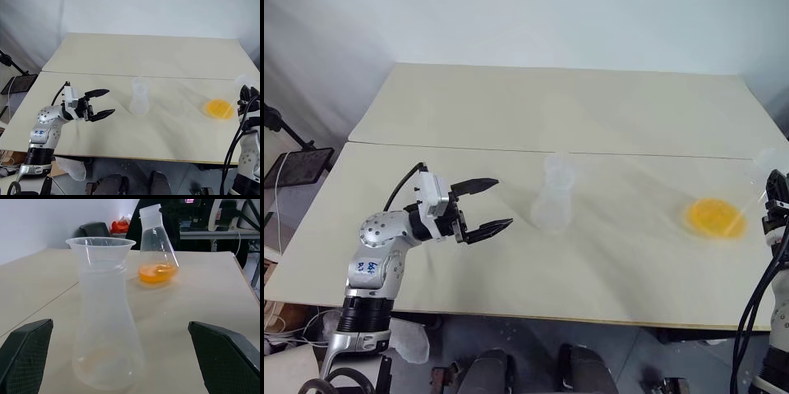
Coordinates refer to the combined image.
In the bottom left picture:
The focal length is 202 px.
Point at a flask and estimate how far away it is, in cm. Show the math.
Position in the image: (156, 254)
Edges: (158, 204), (158, 282)
Size in pixels = 282 - 204 = 78 px
Physical size ≈ 15.7 cm
Distance = focal length * physical size / size in pixels = 202 * 15.7 / 78 = 40.7 cm
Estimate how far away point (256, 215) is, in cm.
30.4
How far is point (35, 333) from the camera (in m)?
0.078
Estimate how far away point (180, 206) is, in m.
0.356
